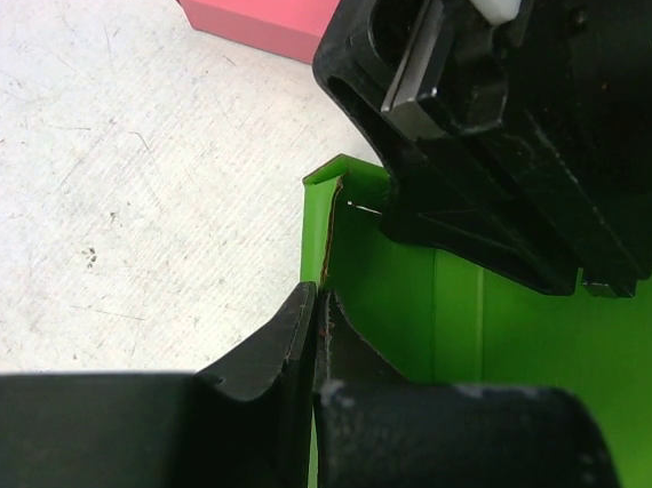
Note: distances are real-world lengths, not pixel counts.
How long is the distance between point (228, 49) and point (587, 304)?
0.728 ft

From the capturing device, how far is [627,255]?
9.7 cm

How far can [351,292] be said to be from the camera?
156 mm

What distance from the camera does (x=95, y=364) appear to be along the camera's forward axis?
0.801 ft

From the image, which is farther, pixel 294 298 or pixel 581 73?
pixel 294 298

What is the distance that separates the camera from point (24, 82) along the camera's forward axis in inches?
11.42

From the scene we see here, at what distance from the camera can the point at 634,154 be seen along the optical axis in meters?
0.083

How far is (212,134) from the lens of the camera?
249 mm

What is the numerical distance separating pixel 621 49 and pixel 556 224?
34 mm

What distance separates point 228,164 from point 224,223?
1.29 inches

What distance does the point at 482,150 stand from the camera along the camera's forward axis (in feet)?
0.265

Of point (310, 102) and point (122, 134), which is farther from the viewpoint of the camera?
point (122, 134)

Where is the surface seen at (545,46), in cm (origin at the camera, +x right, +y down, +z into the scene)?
(3.5, -3.1, 7.0)

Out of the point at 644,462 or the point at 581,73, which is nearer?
the point at 581,73

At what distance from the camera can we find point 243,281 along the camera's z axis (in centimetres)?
23.1

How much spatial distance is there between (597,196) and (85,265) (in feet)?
0.840

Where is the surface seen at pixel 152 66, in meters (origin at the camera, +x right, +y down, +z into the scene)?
(-0.103, -0.105, 0.267)

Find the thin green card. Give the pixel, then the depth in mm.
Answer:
[485,343], 171 mm
